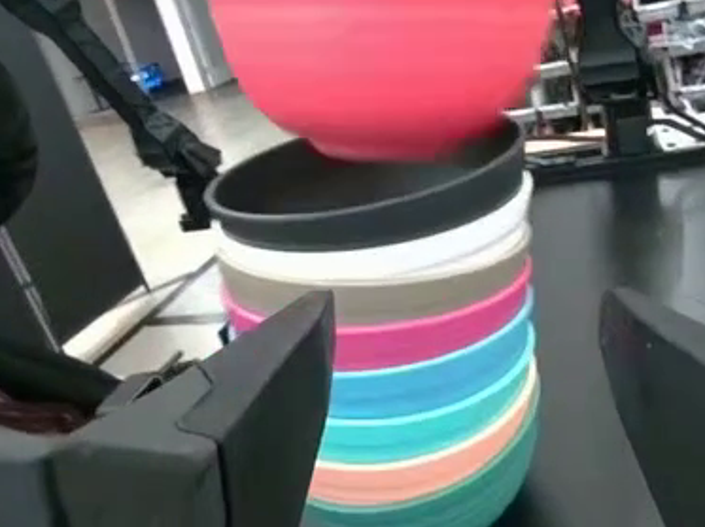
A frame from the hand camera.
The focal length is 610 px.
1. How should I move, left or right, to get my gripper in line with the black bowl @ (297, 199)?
left
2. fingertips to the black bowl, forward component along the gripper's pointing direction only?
7.9 inches
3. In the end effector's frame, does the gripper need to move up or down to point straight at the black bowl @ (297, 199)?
down
